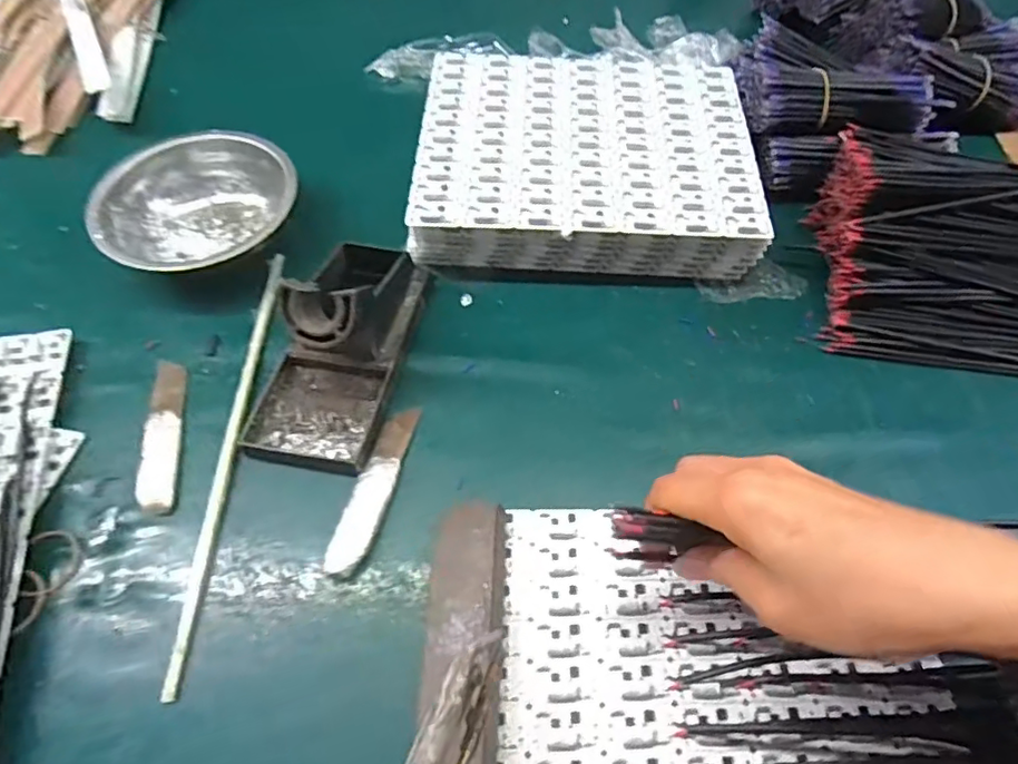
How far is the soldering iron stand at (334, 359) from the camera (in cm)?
37.2
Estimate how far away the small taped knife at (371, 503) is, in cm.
35.2
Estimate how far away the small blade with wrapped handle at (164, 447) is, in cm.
36.6
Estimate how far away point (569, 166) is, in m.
0.46
